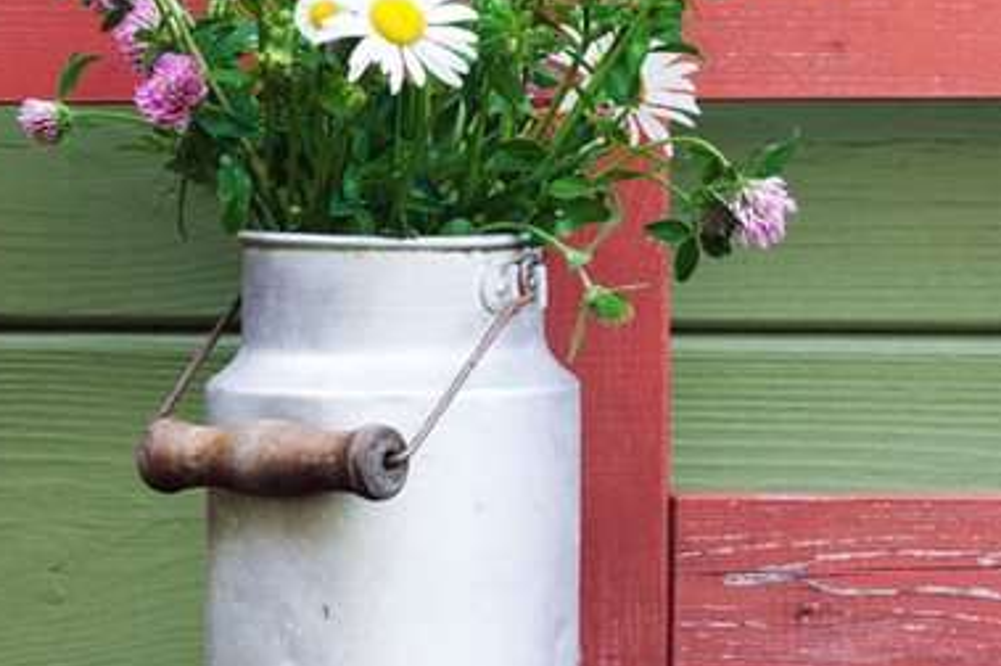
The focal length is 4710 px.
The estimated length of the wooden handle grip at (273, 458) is 0.09 m.
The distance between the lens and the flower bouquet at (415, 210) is 1.65 m.
